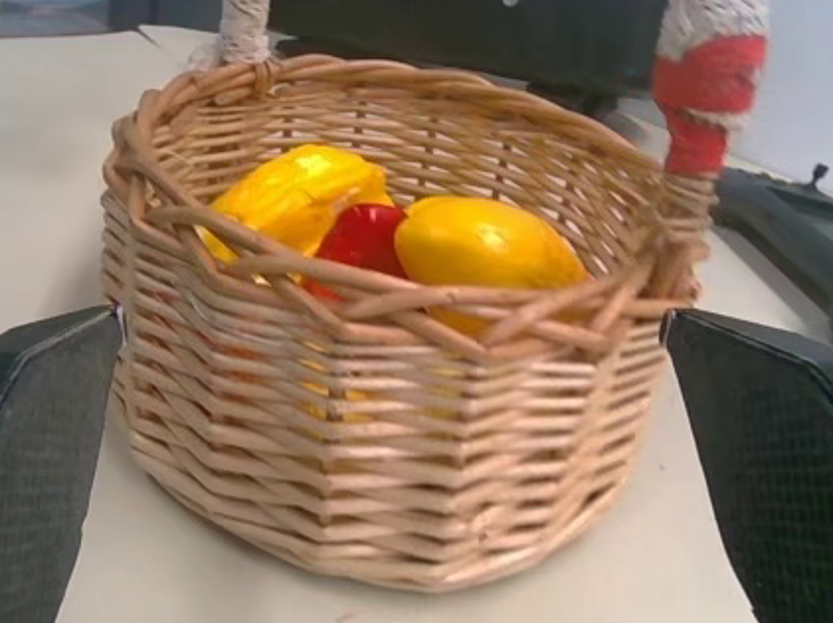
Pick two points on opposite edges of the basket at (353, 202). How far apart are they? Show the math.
Physical span: about 16.2 cm
Opposite edges: (103, 202), (709, 202)
Span in the image = 709 - 103 = 606 px
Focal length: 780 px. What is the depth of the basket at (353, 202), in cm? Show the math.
Depth = focal length * physical span / span in the image = 780 * 16.2 / 606 = 20.9 cm
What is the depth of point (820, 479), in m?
0.07
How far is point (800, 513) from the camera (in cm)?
7.1
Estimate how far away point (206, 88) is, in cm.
29.5
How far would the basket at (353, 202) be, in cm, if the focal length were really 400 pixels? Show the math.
Depth = focal length * physical span / span in the image = 400 * 16.2 / 606 = 10.7 cm
